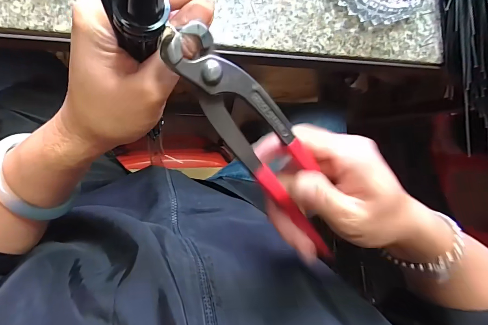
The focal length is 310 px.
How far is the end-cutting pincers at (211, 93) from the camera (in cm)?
18.2
